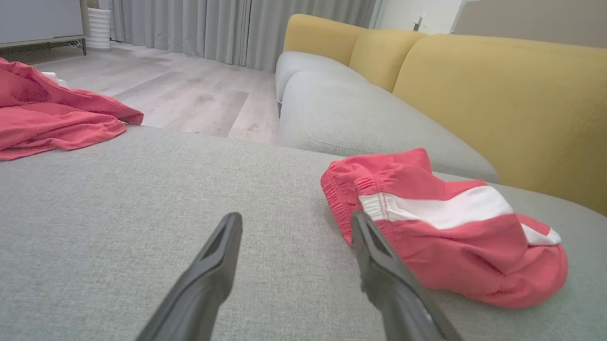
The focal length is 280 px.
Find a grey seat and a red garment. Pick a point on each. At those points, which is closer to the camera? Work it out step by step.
Grey seat: pixel (72, 229), depth: about 21.3 cm
Red garment: pixel (479, 252), depth: about 18.8 cm
Depths: 18.8 < 21.3
Closer: red garment
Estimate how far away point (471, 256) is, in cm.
19.2
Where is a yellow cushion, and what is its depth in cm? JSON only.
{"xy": [547, 103], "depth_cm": 67.1}
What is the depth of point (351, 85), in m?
1.207
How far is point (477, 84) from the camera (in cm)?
92.7
